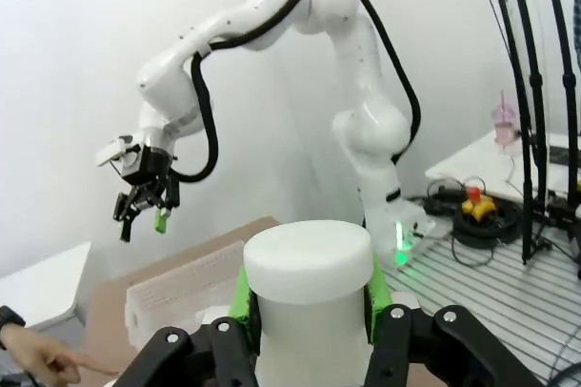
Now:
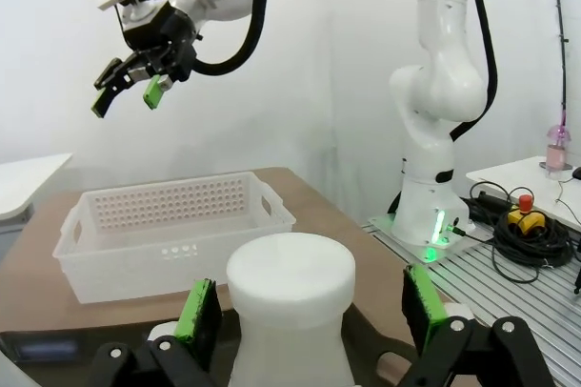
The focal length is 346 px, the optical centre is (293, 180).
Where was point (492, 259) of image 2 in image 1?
[452, 250]
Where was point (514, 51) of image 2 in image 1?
[457, 30]
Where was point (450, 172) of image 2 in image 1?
[397, 191]
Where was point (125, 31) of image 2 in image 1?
[123, 177]
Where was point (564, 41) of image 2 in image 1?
[504, 2]
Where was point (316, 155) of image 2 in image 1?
[297, 183]
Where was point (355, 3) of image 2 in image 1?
[296, 40]
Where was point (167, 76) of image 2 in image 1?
[165, 209]
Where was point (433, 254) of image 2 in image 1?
[402, 257]
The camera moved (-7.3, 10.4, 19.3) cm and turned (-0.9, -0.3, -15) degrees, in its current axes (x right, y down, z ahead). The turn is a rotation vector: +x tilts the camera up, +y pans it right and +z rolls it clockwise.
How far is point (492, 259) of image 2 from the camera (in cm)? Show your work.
In image 1: (452, 250)
Lens distortion: too large to triangulate
Estimated depth ≈ 68.1 cm
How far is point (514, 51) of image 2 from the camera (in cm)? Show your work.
In image 1: (457, 30)
Lens distortion: too large to triangulate
Estimated depth ≈ 179.4 cm
